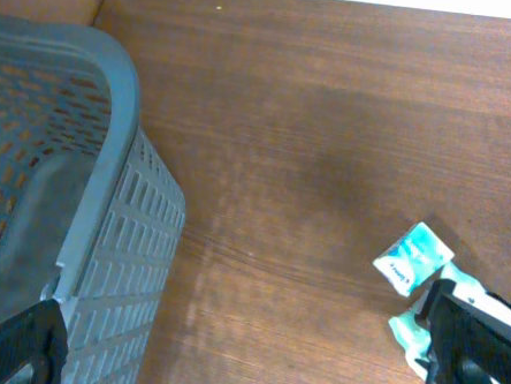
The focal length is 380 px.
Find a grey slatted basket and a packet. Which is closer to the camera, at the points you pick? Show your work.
Grey slatted basket: at (33, 203), depth ~ 52.7 cm
Packet: at (409, 262), depth ~ 41.8 cm
Comparison: 41.8 < 52.7
Answer: packet
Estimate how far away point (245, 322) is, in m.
0.457
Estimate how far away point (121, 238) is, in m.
0.285
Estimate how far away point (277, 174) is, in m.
0.504
